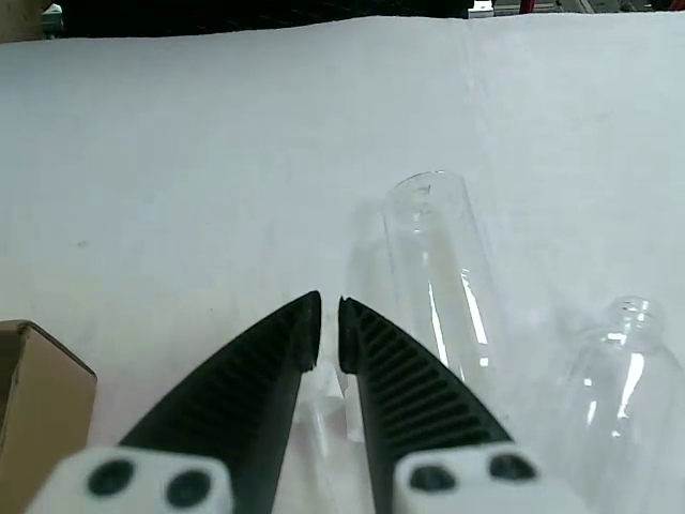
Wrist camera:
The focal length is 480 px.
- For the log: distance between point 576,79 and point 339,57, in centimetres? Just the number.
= 14.7
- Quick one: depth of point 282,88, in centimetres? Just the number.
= 30.9
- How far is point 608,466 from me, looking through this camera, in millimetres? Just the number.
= 174
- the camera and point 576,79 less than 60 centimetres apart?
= yes
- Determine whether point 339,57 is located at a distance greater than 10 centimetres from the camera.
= yes
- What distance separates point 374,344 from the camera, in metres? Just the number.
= 0.119
